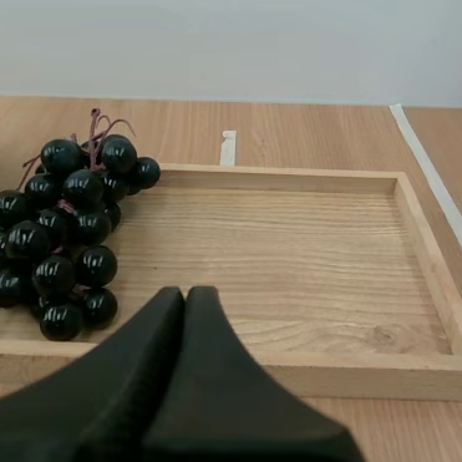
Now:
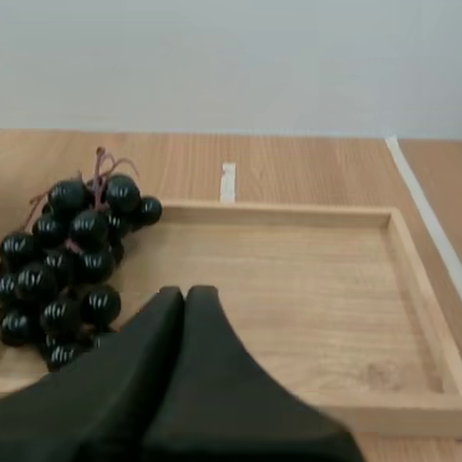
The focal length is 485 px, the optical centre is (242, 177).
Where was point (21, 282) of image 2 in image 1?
[12, 240]
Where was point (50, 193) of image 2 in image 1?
[43, 152]
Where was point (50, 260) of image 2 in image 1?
[43, 220]
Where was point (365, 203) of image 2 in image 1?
[370, 169]
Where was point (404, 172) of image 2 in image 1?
[409, 138]
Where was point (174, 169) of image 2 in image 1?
[173, 135]
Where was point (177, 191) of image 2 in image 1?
[176, 155]
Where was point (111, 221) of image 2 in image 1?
[107, 181]
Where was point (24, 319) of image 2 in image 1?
[15, 279]
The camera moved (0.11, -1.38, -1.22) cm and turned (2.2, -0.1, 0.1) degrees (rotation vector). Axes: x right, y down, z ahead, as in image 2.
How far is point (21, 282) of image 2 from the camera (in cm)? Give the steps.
Same point in image 1: (12, 240)
Lens distortion: small
With the camera's turn undone = (12, 240) rotated by (-2.2, 0.1, -0.1) degrees = (12, 259)
Parallax in y = 259 - 282 = -23 px
Pixels from centre = 259 - 177 = 82 px
Depth = (focal length · move down - pixels from centre · move ahead) / parallax = (485 · (-1.38) - 82 · (-1.22)) / (-23) = (-669.3 - (-100.04)) / (-23) = -569.26 / (-23) = 24.8 cm
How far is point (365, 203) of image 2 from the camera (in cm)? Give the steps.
Same point in image 1: (370, 169)
Lens distortion: small
With the camera's turn undone = (370, 169) rotated by (-2.2, 0.1, -0.1) degrees = (371, 187)
Parallax in y = 187 - 203 = -16 px
Pixels from centre = 187 - 177 = 10 px
Depth = (focal length · move down - pixels from centre · move ahead) / parallax = (485 · (-1.38) - 10 · (-1.22)) / (-16) = (-669.3 - (-12.2)) / (-16) = -657.1 / (-16) = 41.1 cm
